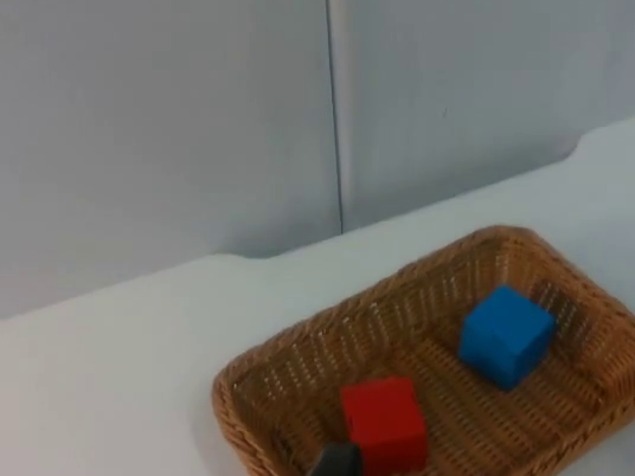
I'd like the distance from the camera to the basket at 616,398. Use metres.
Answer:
0.537
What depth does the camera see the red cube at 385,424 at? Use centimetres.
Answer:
48.6
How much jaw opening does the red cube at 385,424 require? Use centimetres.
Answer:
5.1
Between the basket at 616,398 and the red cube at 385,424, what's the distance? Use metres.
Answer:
0.178
